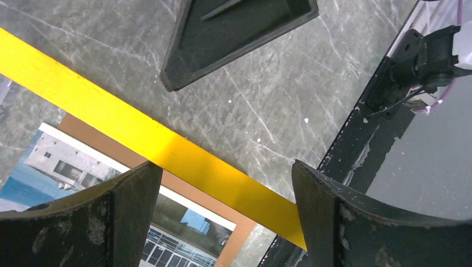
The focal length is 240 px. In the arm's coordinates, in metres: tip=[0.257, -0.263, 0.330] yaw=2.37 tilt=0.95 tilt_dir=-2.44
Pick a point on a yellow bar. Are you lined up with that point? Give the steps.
Yellow bar: at (115, 126)
Going straight down, the gripper lands at: (225, 163)
Gap right in the image ~ -0.066 m
Gap up in the image ~ 0.022 m
Image right, in the arm's axes = (cos(yaw), sin(yaw)) = (cos(2.37), sin(2.37)) = (-0.717, 0.697)
Image up, in the arm's axes = (-sin(yaw), cos(yaw)) = (-0.697, -0.717)
Move = gap right * image right + gap up * image up = -0.066 * (-0.717, 0.697) + 0.022 * (-0.697, -0.717) = (0.032, -0.062) m
Goal = tip + move = (0.257, -0.263) + (0.032, -0.062) = (0.289, -0.325) m
Distance to move = sqrt(0.032**2 + (-0.062)**2) = 0.070 m
Lined up (within 0.02 m)? 0.070 >= 0.02, so no
